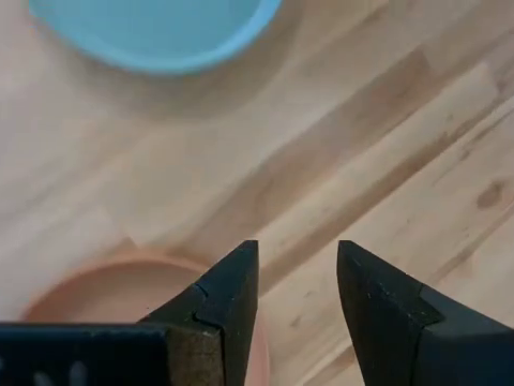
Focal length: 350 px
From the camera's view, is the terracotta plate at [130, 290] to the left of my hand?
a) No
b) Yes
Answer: b)
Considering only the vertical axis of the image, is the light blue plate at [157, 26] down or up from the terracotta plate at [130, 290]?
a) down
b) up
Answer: b)
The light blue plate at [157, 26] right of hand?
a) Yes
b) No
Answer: b)
